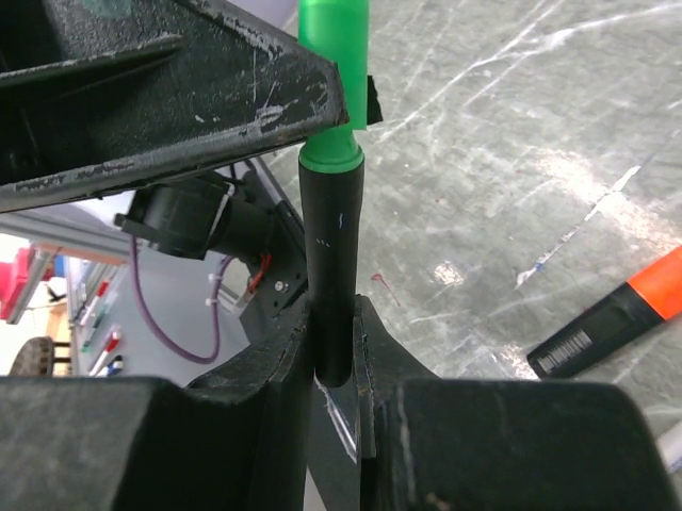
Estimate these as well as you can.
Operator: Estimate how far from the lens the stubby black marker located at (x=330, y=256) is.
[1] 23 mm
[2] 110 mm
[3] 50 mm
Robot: [2]
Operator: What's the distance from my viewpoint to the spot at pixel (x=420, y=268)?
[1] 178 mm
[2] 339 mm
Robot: [2]
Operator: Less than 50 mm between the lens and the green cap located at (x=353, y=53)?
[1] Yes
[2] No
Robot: [2]
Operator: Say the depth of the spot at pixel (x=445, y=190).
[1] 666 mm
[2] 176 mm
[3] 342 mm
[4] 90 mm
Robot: [3]
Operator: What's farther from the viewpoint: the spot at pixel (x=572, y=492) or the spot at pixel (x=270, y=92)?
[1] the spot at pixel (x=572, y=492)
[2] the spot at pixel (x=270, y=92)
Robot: [2]
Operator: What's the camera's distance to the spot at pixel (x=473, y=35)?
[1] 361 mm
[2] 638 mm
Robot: [1]
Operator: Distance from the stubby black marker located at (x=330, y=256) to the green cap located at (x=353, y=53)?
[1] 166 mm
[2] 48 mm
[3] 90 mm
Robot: [2]
